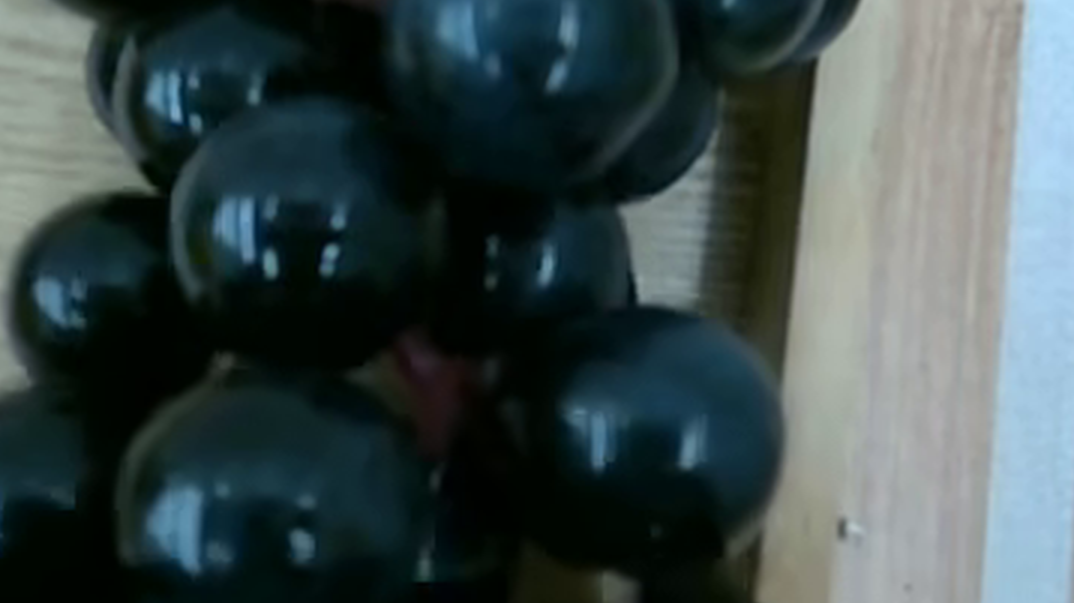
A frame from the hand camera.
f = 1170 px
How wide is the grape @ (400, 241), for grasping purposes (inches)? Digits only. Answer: 0.8
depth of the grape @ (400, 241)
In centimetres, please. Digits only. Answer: 8.5
